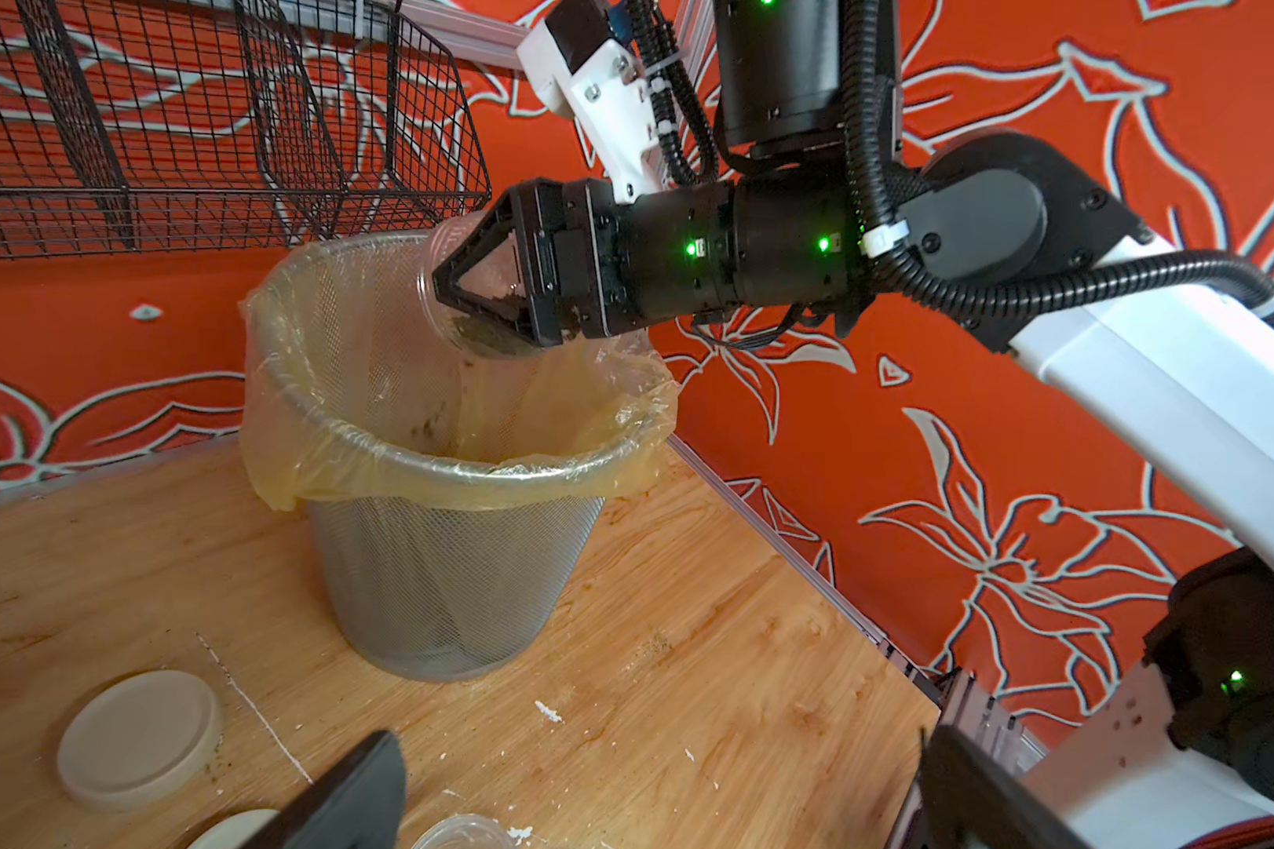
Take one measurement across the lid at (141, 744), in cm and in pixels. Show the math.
Physical span ~ 9.0 cm
Edges: (104, 691), (174, 790)
Span in the image = sqrt((174 - 104)**2 + (790 - 691)**2) = 121 px
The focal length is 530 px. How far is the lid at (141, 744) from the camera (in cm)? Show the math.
Depth = focal length * physical span / span in the image = 530 * 9.0 / 121 = 39.4 cm
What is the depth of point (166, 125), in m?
0.382
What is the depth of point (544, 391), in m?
0.498
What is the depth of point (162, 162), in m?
0.391
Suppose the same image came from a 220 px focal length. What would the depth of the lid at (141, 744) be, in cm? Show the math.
Depth = focal length * physical span / span in the image = 220 * 9.0 / 121 = 16.4 cm
